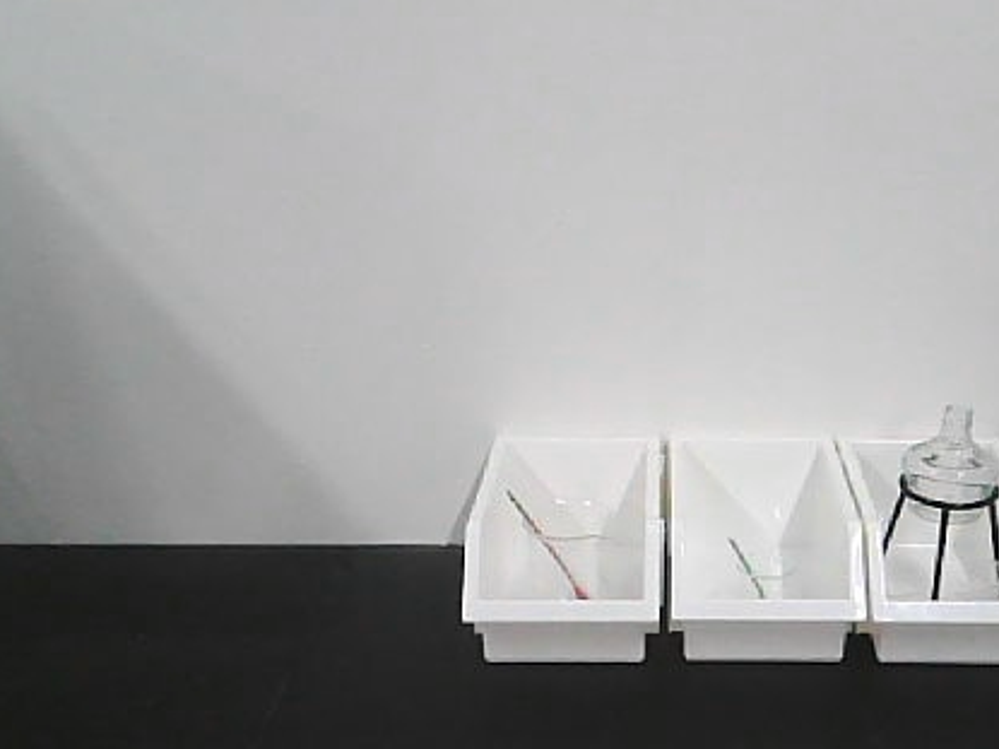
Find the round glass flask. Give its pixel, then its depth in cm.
(944, 487), 97.2 cm
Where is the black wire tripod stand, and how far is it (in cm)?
(988, 502), 104.0 cm
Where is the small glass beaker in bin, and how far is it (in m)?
(574, 521), 1.118 m
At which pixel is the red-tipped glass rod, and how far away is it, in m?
(576, 586), 1.067 m
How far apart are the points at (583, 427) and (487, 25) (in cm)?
35.3
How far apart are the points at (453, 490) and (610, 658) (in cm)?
27.1
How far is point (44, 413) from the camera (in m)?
1.095
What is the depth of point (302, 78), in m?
0.984
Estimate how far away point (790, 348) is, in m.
1.072
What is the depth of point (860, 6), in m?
0.959
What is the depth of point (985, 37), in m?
0.968
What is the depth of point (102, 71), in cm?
97.7
